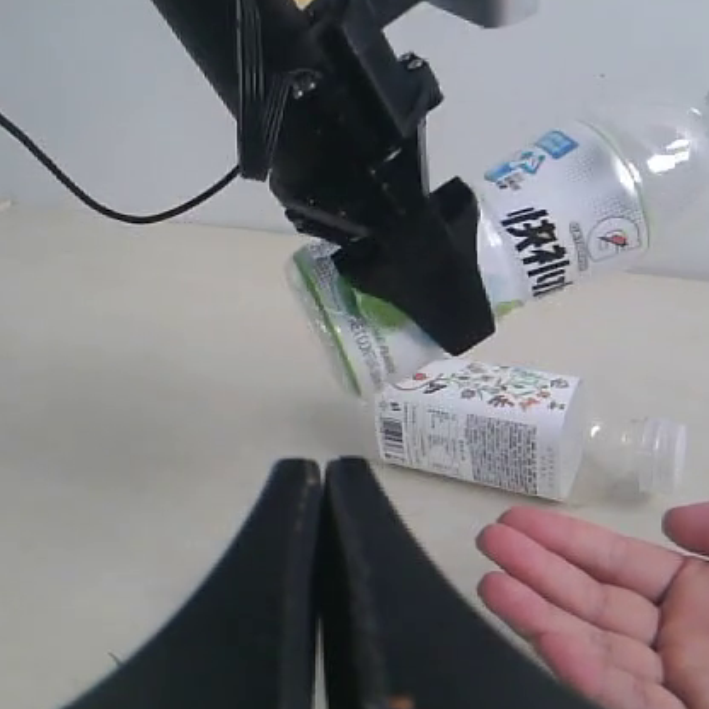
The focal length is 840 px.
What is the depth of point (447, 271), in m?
0.311
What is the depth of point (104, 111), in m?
0.912
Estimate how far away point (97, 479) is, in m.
0.565
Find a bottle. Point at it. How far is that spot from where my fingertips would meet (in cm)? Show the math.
Where the fingertips would meet: at (328, 521), depth ≈ 12.0 cm
Bottle: at (522, 430), depth ≈ 46.4 cm
Ahead = object depth - fingertip depth = 46.4 - 12.0 = 34.4 cm
Right of the fingertips ≈ 11.2 cm
Down from the fingertips ≈ 4.6 cm
Straight-line distance = √(ahead² + right² + down²) = √(34.4² + 11.2² + 4.6²) = 36.5 cm
